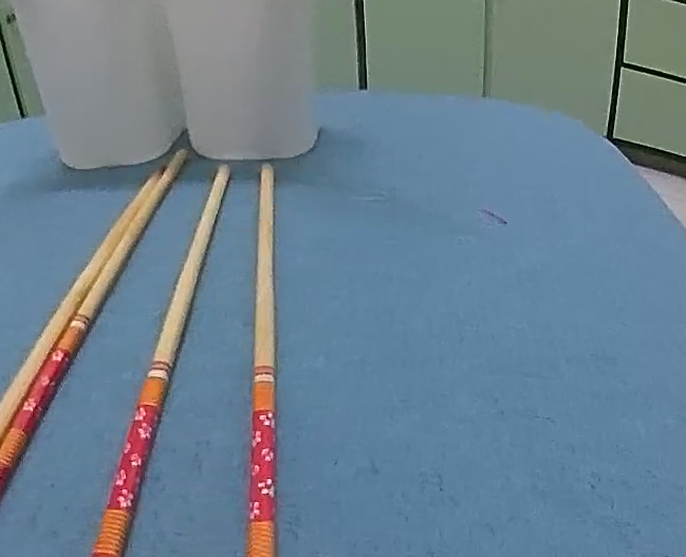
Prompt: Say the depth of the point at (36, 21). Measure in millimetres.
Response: 280 millimetres

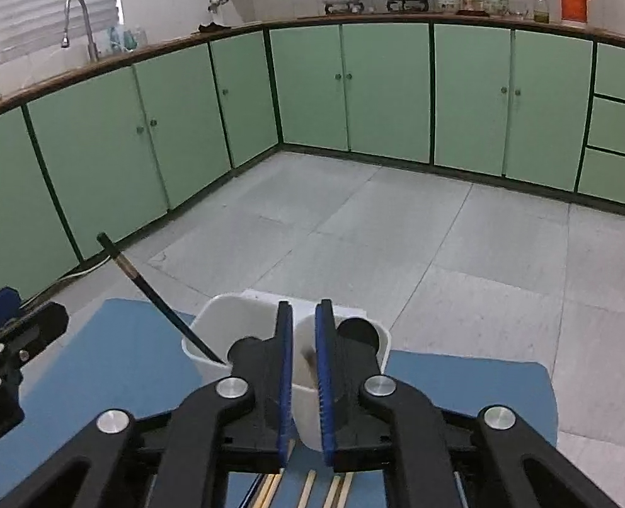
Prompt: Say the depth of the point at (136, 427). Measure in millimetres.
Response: 69 millimetres

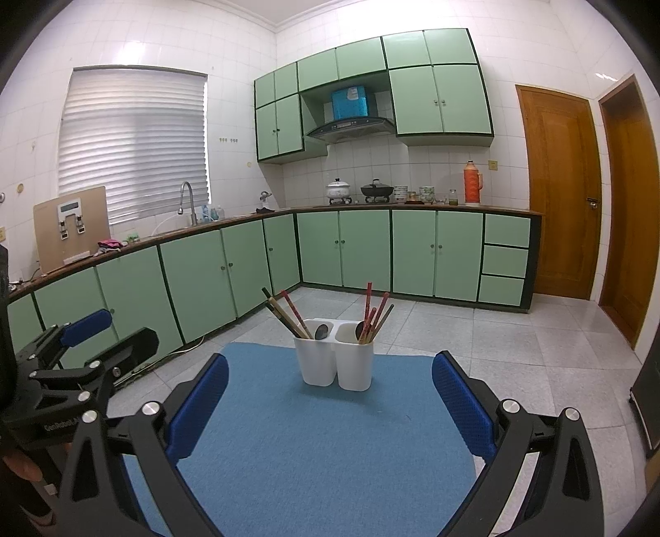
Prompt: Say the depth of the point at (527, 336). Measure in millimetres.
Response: 1291 millimetres

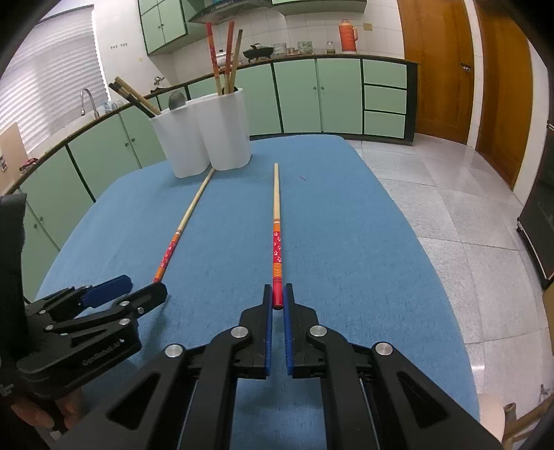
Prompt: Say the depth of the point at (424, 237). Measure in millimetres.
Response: 787 millimetres

